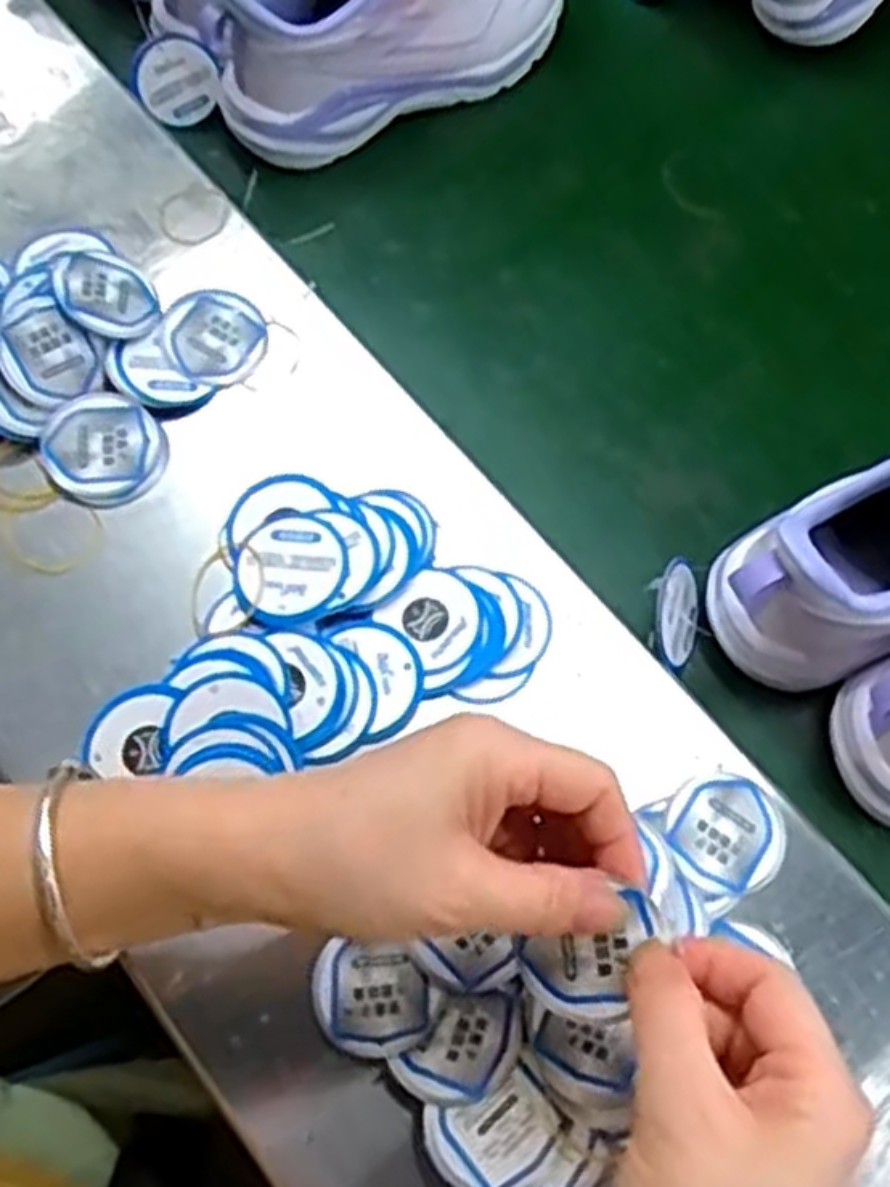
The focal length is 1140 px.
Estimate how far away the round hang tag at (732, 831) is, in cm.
45.9
